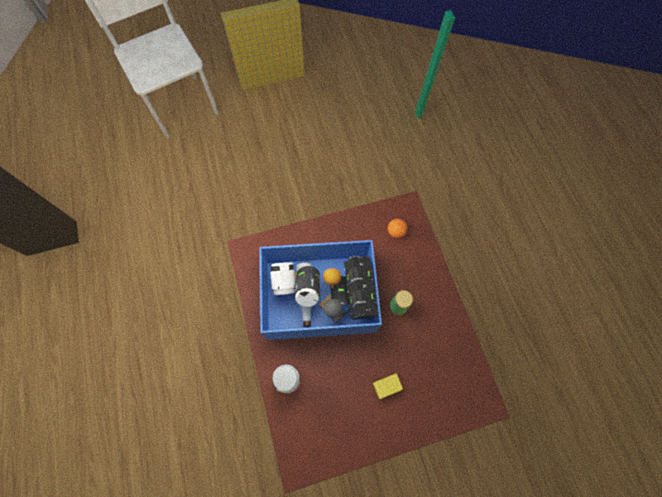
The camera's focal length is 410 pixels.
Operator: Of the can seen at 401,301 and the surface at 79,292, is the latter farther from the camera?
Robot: Yes
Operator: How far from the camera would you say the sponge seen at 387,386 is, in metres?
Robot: 1.43
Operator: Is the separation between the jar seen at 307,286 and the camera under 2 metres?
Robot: Yes
